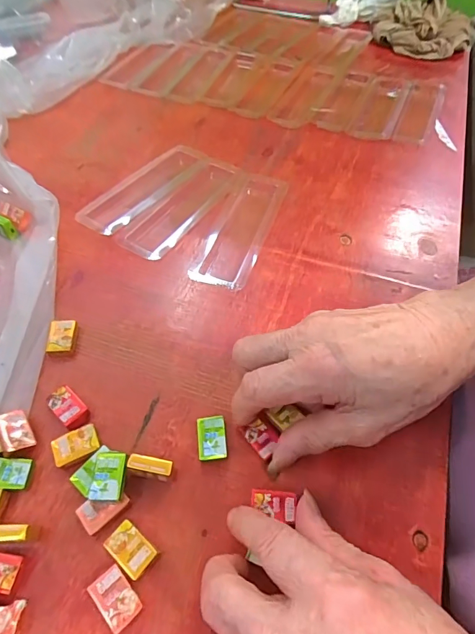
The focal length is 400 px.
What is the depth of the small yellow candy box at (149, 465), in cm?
23.0
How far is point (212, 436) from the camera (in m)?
0.239
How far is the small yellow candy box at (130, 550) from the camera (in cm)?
21.0
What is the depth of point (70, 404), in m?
0.250
